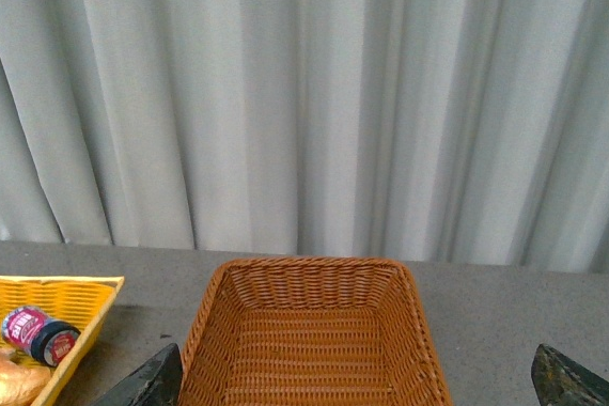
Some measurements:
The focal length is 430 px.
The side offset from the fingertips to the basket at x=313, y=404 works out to 0.9 centimeters left.
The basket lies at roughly 41.7 centimeters from the camera.
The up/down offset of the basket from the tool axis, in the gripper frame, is 26.3 centimeters down.
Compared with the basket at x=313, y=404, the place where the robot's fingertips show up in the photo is higher.
